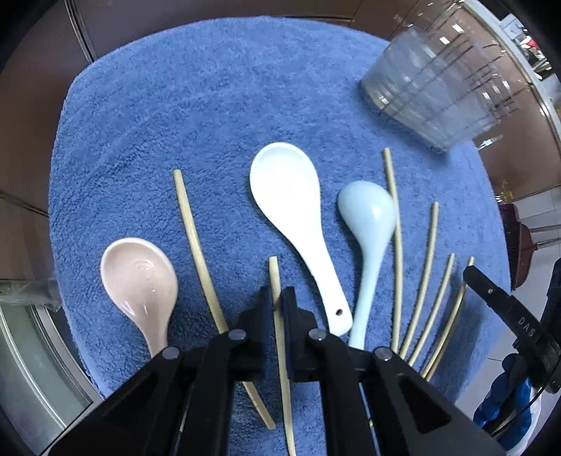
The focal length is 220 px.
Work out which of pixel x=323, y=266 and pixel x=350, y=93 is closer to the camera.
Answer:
pixel x=323, y=266
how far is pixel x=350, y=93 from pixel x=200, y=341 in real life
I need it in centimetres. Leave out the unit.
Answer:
23.8
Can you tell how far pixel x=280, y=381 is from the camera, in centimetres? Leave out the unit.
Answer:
11.6
